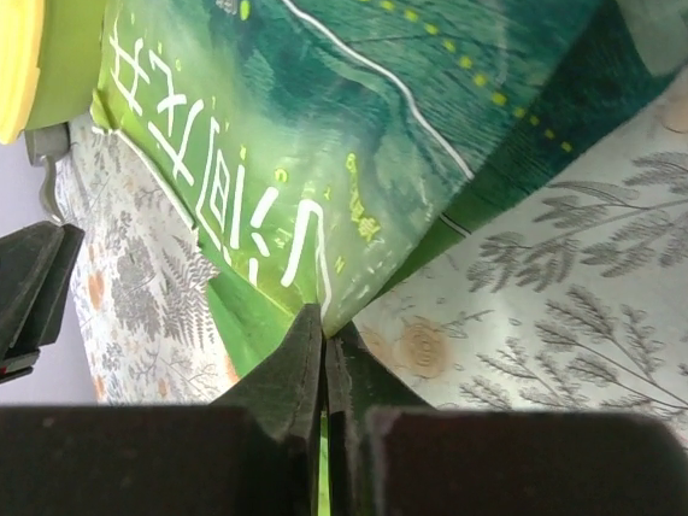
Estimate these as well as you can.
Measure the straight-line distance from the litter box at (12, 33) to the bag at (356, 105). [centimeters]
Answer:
~34.9 cm.
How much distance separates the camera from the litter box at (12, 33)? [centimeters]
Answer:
~36.2 cm.
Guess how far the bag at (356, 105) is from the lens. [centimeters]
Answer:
~13.8 cm.
